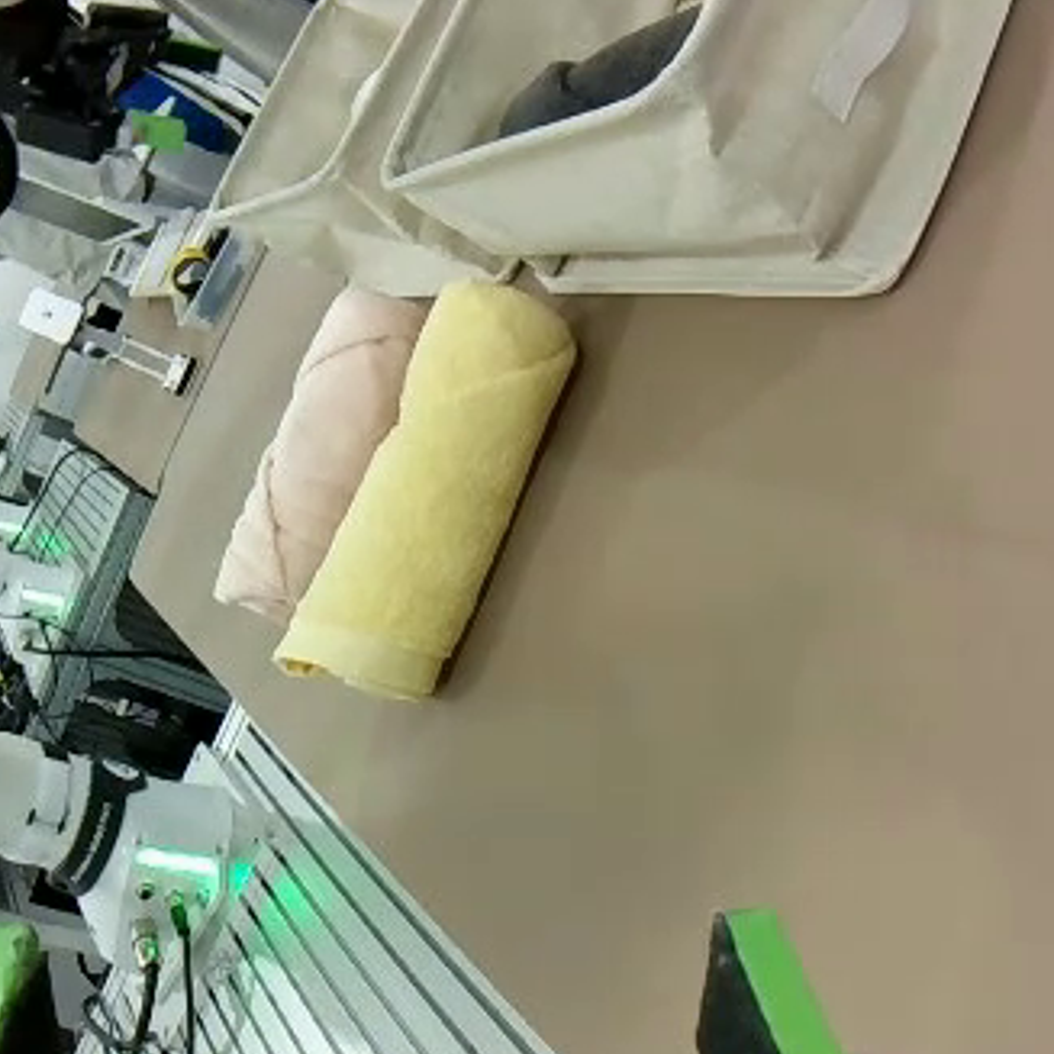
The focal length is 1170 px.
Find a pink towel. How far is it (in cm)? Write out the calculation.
Position in the image: (349, 381)
Edge pixels: (254, 612), (389, 298)
Apparent size = √((389 − 254)² + (612 − 298)²) = 342 px
Actual size ≈ 21.1 cm
Depth = focal length × actual size ÷ apparent size = 1170 × 21.1 ÷ 342 = 72.2 cm
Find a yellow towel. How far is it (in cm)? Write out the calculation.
Position in the image: (385, 607)
Edge pixels: (352, 683), (527, 295)
Apparent size = √((527 − 352)² + (683 − 295)²) = 426 px
Actual size ≈ 20.9 cm
Depth = focal length × actual size ÷ apparent size = 1170 × 20.9 ÷ 426 = 57.4 cm
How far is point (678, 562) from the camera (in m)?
0.474
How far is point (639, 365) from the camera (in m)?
0.546
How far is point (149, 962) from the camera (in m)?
1.028
